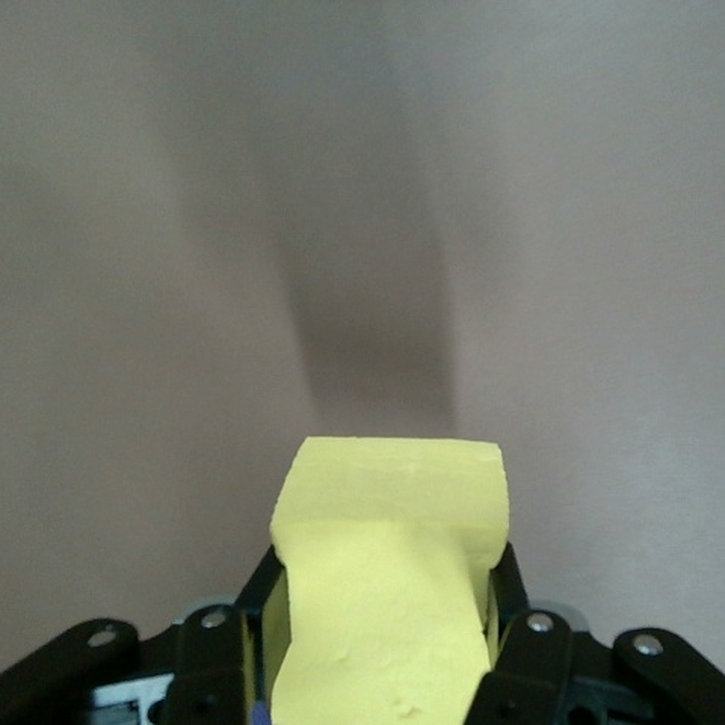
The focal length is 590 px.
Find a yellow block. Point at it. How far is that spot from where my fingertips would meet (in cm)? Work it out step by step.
Where the fingertips would meet: at (392, 590), depth ≈ 16.4 cm
Yellow block: at (388, 527), depth ≈ 14.1 cm
Ahead = object depth - fingertip depth = 14.1 - 16.4 = -2.3 cm
Right of the fingertips ≈ 0.1 cm
Down from the fingertips ≈ -2.4 cm
Distance = sqrt(ahead^2 + right^2 + down^2) = sqrt((-2.3)^2 + 0.1^2 + (-2.4)^2) = 3.3 cm
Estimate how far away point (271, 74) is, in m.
0.258
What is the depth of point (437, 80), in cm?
24.7
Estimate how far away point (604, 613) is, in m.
0.288
